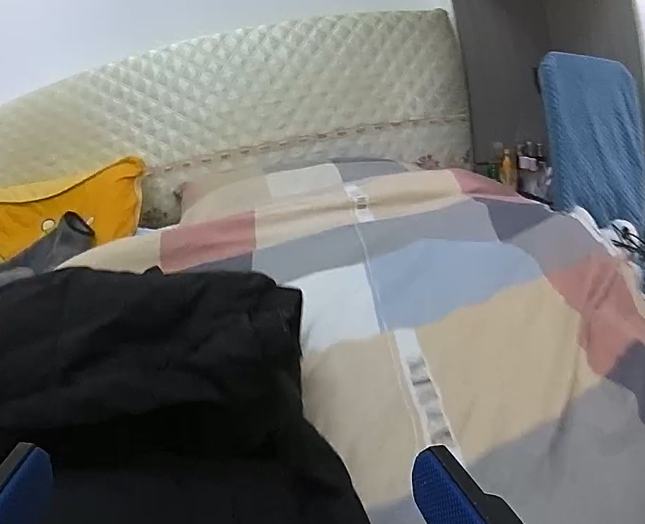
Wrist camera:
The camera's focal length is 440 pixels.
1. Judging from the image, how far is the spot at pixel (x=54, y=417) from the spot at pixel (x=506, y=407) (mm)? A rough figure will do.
around 386 mm
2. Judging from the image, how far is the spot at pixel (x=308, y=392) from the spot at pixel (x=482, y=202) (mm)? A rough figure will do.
around 577 mm
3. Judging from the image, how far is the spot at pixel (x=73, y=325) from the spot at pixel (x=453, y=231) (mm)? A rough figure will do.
around 601 mm
